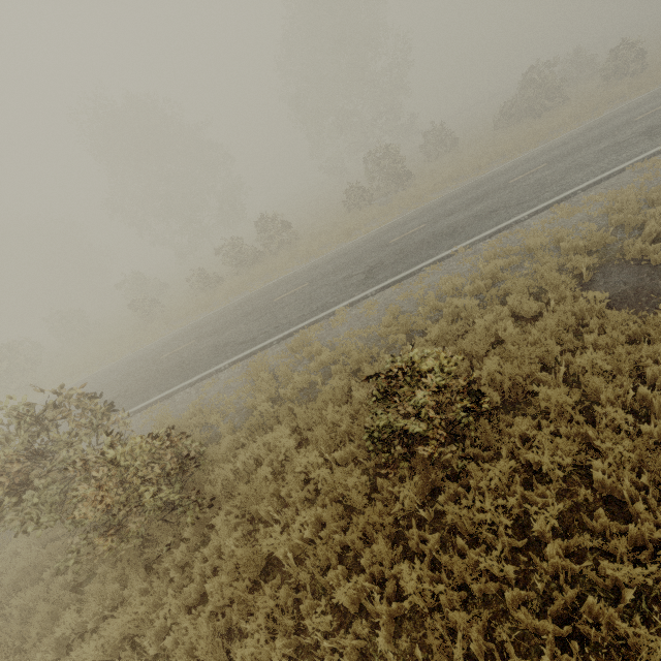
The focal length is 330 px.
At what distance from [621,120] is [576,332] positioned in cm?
1524

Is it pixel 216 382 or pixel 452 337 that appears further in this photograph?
pixel 216 382

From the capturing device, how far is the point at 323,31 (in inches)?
1201

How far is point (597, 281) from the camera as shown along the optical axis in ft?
25.1

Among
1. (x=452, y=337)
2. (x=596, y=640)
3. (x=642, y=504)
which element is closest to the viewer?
(x=596, y=640)

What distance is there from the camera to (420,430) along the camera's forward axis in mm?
4426

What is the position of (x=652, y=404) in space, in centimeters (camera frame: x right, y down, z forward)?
(465, 107, 478)

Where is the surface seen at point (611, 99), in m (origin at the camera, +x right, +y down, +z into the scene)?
(16.77, -13.75, 19.69)

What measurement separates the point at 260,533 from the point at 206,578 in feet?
3.29

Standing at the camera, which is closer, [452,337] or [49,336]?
[452,337]

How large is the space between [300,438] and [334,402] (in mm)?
1121

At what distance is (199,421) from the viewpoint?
9305mm

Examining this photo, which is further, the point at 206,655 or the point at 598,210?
the point at 598,210

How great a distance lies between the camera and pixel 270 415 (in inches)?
333

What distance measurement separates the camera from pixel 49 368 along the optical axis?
82.6 feet

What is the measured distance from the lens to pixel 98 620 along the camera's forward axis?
5770 millimetres

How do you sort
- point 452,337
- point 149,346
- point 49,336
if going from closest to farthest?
point 452,337 → point 149,346 → point 49,336

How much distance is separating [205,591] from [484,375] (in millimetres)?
6007

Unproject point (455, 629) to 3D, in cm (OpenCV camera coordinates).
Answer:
(139, 331, 365)

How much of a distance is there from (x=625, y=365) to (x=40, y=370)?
1308 inches

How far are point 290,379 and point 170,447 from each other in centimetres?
333

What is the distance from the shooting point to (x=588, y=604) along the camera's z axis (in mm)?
3322
